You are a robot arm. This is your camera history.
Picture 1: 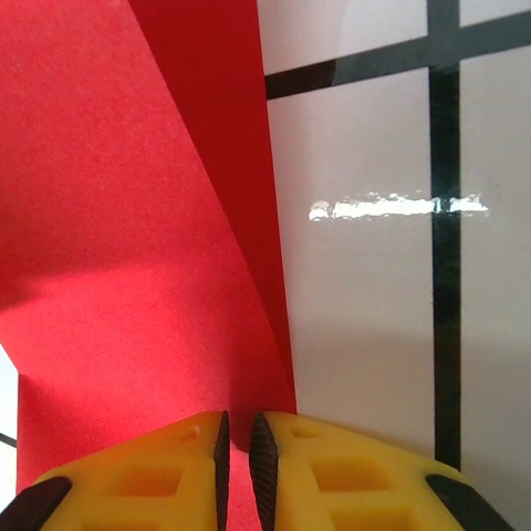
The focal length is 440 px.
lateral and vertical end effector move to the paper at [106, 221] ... 0.031 m left, then 0.038 m up.
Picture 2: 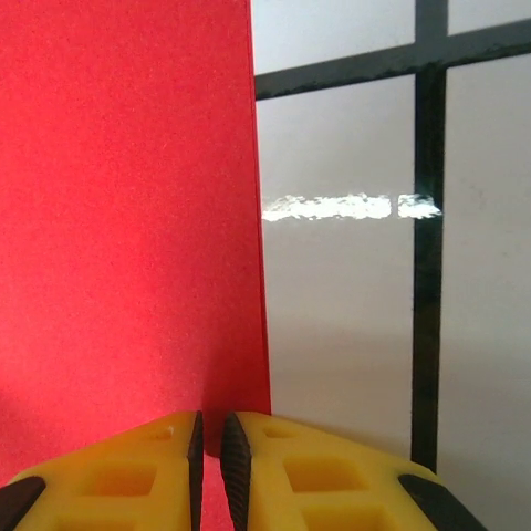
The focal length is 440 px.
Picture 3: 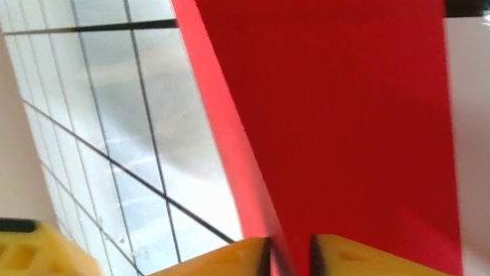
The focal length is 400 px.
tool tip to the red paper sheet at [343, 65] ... 0.048 m.
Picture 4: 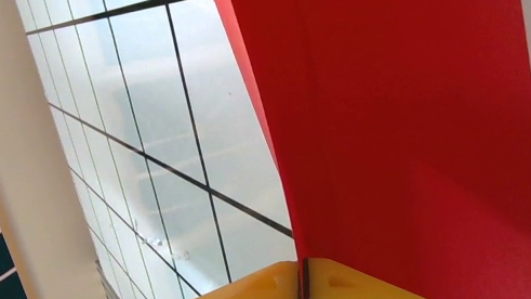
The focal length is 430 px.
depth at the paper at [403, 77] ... 0.102 m.
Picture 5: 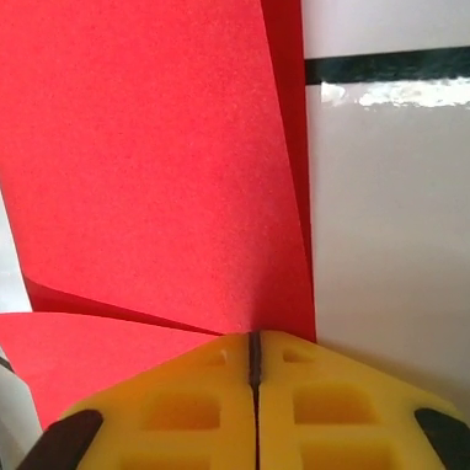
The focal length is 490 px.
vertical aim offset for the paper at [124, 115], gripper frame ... 0.040 m up.
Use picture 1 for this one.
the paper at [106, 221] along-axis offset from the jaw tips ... 0.024 m.
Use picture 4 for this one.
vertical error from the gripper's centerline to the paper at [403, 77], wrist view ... 0.037 m up.
